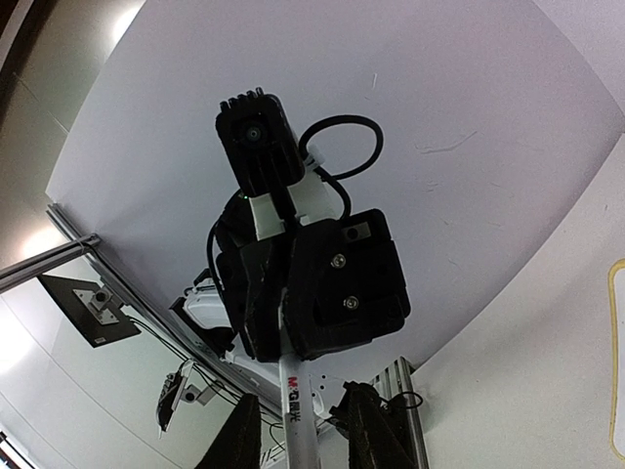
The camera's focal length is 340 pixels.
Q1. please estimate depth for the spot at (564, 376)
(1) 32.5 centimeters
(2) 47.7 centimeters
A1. (1) 32.5 centimeters

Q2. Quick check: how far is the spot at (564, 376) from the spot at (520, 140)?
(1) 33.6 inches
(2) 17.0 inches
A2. (2) 17.0 inches

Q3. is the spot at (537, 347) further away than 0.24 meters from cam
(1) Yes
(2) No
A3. (1) Yes

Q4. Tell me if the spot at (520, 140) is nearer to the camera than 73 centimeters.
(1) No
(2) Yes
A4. (2) Yes

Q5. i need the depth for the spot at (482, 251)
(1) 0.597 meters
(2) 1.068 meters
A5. (1) 0.597 meters

